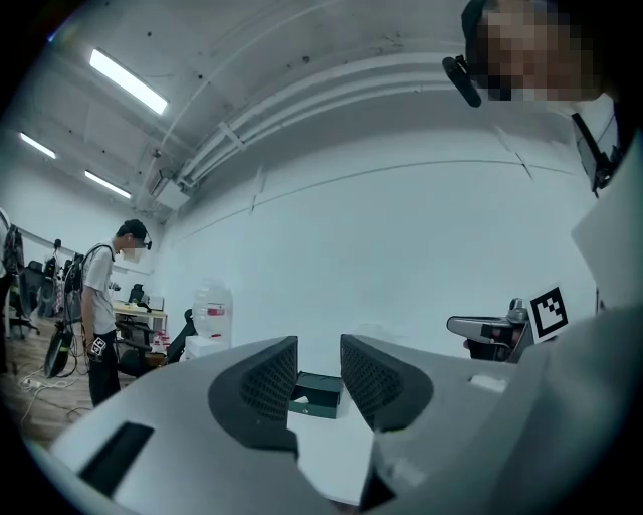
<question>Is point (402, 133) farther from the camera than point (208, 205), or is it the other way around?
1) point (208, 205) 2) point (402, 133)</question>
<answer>1) point (208, 205)</answer>
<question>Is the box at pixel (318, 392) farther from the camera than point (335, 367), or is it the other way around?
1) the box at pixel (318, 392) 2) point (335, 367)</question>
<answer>2) point (335, 367)</answer>
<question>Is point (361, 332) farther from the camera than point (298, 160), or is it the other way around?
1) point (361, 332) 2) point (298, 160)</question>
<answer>2) point (298, 160)</answer>
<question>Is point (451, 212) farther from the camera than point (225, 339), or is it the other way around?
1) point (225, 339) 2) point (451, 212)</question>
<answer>1) point (225, 339)</answer>
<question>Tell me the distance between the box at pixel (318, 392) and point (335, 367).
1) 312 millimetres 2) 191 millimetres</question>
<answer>2) 191 millimetres</answer>
